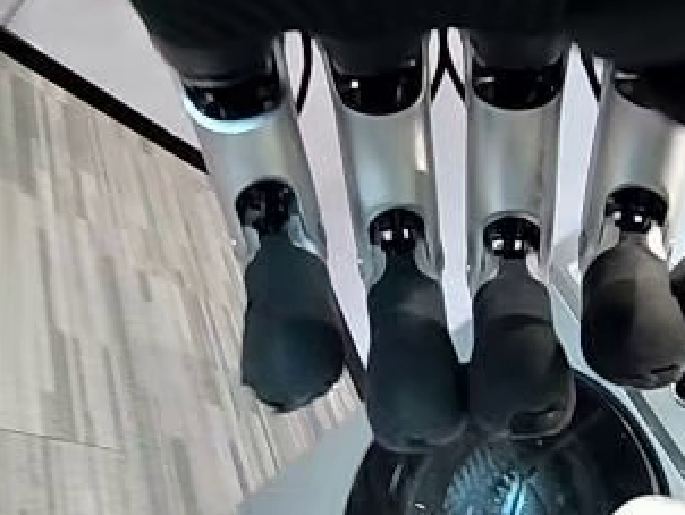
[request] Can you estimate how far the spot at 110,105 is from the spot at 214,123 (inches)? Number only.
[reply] 62.3
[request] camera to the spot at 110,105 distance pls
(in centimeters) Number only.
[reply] 161.3
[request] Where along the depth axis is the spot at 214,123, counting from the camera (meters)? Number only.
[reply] 0.121
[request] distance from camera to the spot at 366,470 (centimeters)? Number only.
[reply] 84.4
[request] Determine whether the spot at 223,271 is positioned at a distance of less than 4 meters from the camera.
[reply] yes
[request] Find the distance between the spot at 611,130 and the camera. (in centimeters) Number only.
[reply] 10.5
